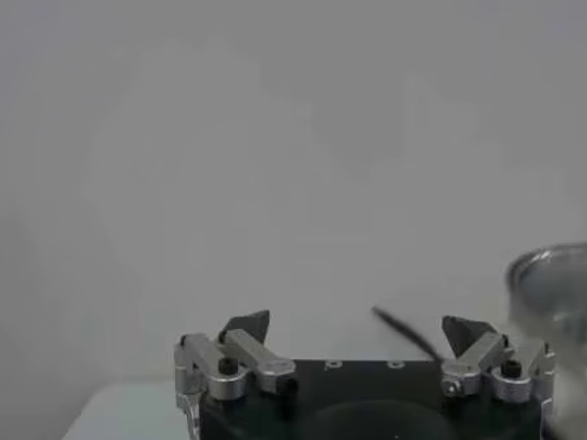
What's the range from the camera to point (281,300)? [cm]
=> 55.4 centimetres
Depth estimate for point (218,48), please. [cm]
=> 47.9 centimetres
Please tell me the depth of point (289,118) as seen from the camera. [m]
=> 0.498 metres
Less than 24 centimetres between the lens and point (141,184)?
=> no
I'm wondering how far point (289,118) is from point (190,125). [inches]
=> 4.4 inches
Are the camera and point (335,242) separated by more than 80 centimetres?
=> no
